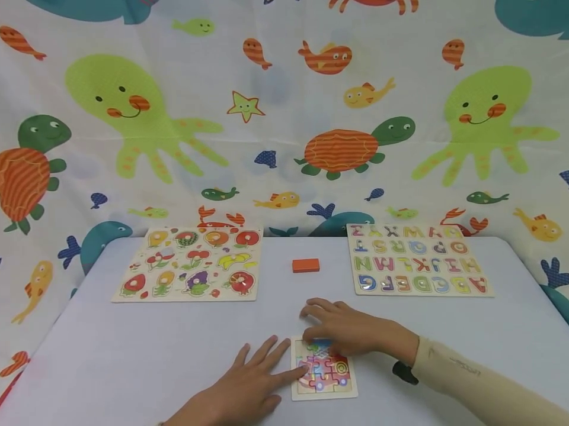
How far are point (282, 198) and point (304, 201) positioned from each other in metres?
0.05

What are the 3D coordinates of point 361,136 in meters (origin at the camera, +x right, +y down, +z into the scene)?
(0.149, -0.165, 0.530)

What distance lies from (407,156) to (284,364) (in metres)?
0.50

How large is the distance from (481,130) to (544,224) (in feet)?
0.92

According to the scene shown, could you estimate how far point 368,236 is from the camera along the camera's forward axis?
0.69 m

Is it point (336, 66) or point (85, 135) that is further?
point (85, 135)

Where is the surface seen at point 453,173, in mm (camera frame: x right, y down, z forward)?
(371, -97, 585)

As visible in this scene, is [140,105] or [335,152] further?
[335,152]

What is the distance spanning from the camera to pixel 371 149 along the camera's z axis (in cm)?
55.0

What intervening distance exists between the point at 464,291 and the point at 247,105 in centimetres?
59.7

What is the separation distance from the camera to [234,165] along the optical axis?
0.59 meters

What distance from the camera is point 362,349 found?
41.4 centimetres

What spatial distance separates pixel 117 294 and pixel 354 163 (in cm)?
58.4

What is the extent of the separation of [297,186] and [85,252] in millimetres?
511

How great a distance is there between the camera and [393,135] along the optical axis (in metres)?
0.52

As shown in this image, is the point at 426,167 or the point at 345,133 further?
the point at 426,167

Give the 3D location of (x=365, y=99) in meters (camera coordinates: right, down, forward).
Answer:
(0.140, -0.217, 0.470)

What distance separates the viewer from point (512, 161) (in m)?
0.54

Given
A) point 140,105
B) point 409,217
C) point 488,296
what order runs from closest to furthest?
point 140,105, point 488,296, point 409,217

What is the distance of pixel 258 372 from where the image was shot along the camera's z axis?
427 millimetres

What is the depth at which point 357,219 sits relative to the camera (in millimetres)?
718

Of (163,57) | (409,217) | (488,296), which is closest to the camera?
(163,57)

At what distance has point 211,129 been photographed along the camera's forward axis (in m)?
0.52
